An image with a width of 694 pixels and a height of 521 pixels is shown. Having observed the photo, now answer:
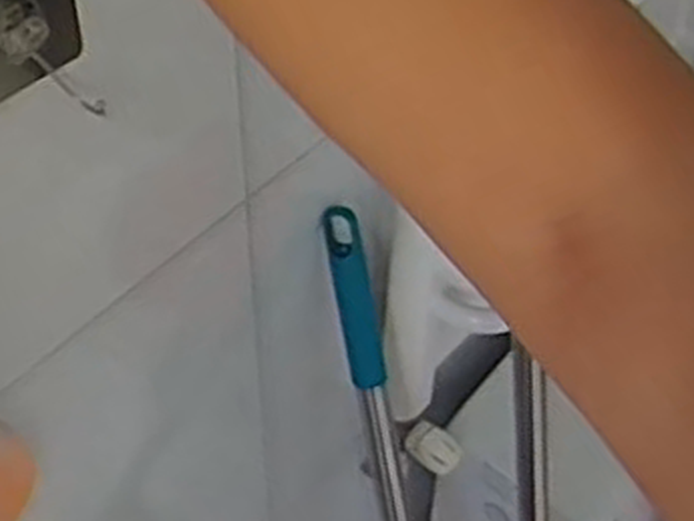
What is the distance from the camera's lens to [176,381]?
1.59m

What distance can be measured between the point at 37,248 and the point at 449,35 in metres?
0.35

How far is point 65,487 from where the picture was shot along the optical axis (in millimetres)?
1613

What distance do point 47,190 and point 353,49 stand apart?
30.9cm

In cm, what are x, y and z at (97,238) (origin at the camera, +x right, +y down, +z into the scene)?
(-12.8, -1.2, 59.6)

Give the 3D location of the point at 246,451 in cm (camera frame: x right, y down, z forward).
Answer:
(-13.6, 26.0, 157.1)

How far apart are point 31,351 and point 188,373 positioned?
99.2 cm

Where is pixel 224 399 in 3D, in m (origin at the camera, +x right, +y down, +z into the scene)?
(-0.166, 0.188, 1.570)

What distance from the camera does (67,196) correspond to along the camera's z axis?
571 mm

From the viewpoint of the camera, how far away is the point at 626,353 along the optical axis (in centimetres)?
28.1

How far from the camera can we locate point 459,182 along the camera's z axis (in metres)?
0.30

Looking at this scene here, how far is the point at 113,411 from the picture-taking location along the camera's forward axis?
160.2cm

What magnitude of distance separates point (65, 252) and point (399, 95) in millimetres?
333

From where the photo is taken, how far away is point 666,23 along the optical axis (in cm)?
110.4

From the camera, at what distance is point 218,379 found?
156.8cm

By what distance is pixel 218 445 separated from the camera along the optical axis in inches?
62.53

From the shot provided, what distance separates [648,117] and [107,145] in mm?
345
